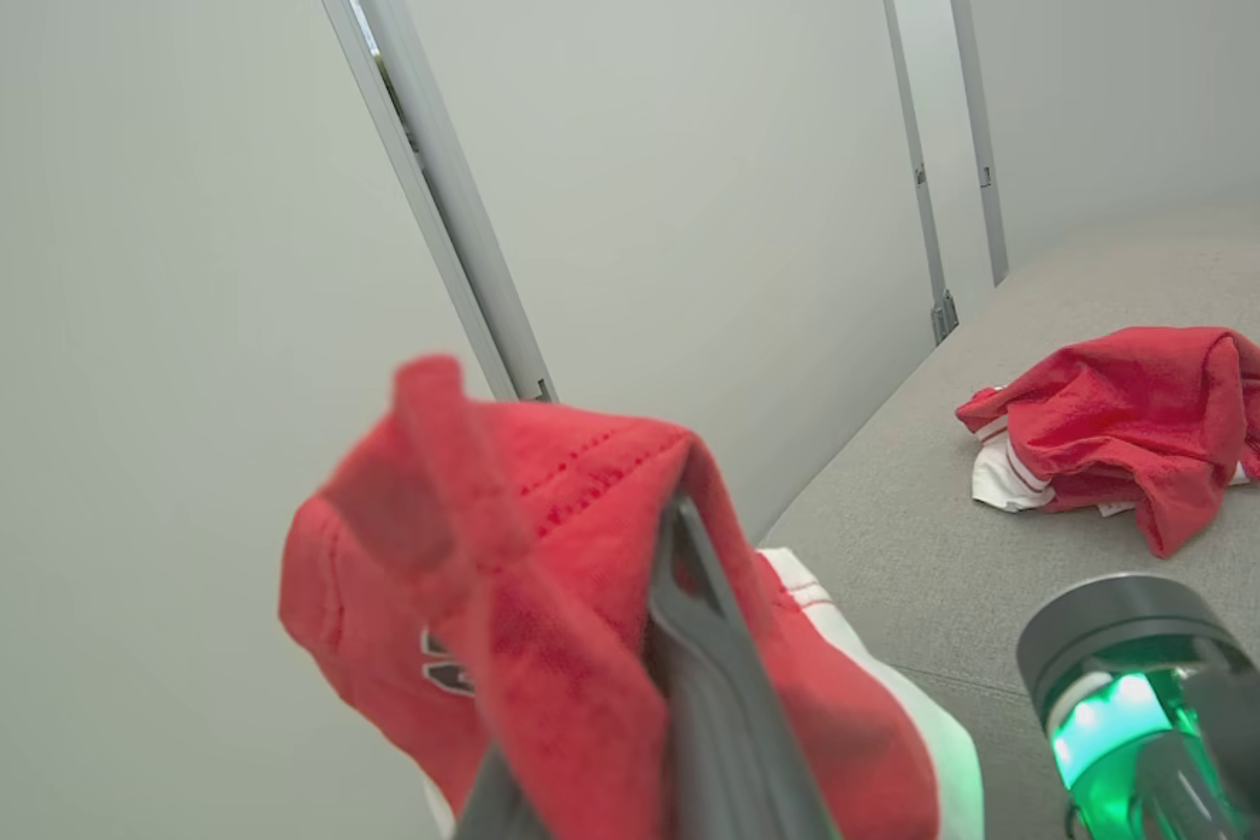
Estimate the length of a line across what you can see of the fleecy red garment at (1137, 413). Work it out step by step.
True span ≈ 13.3 cm
Endpoints: (1083, 342), (1214, 515)
Span in pixels = √((1214 − 1083)² + (515 − 342)²) = 217 px
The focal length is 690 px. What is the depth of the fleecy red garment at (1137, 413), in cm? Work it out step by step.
Distance from the camera = focal length × true span ÷ span in pixels = 690 × 13.3 ÷ 217 = 42.3 cm
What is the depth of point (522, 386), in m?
0.737
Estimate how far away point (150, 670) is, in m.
0.492
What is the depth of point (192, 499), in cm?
51.1
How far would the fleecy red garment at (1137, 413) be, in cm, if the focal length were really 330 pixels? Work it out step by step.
Distance from the camera = focal length × true span ÷ span in pixels = 330 × 13.3 ÷ 217 = 20.2 cm
